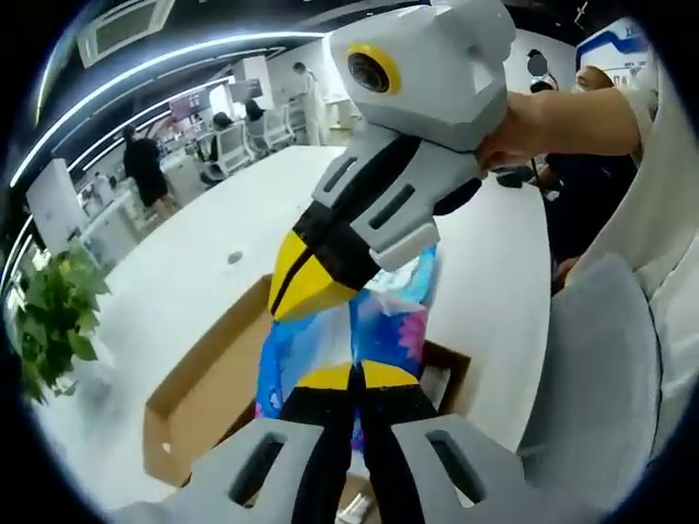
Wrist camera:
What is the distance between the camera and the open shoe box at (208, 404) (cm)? 20.6 centimeters
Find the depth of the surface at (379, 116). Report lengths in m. 0.106 meters
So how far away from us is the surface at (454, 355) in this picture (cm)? 18.5 centimeters
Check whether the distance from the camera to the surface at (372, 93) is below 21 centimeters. yes
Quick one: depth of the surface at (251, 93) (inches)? 102.6 inches
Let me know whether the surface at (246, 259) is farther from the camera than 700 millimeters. no
